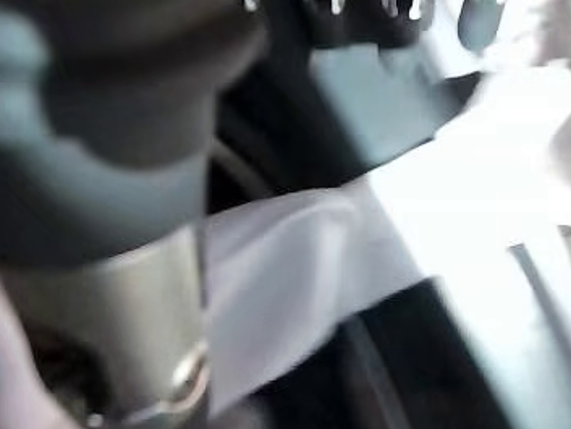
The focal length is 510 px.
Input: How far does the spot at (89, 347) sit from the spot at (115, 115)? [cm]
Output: Looks like 3.8 centimeters.
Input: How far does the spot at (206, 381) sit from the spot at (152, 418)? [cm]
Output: Looks like 1.0 centimeters.
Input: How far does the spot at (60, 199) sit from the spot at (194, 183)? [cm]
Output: Looks like 1.6 centimeters.
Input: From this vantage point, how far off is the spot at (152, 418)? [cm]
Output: Roughly 9.1 centimeters.
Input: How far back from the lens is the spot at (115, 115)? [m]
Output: Around 0.059 meters.
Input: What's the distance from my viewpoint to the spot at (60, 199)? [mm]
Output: 64 millimeters.
